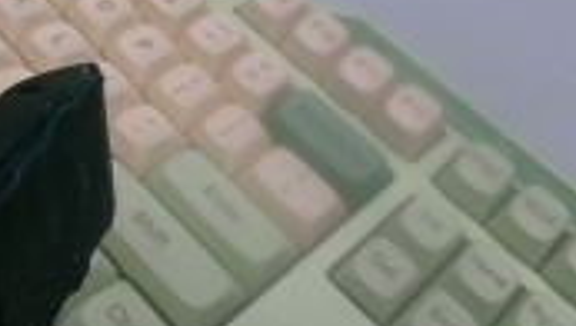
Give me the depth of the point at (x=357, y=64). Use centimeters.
The distance between the lens and the point at (x=357, y=64) is 21.7 cm.
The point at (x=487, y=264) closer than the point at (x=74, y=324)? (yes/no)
No
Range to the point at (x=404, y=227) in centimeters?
In this image, the depth of the point at (x=404, y=227) is roughly 18.9 cm.
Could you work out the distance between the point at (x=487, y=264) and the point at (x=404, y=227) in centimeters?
The point at (x=404, y=227) lies at a distance from the point at (x=487, y=264) of about 2.3 cm.
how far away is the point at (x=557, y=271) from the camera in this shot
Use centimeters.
The photo places the point at (x=557, y=271) at a depth of 19.5 cm.
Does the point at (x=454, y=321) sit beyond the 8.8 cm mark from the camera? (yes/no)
Yes
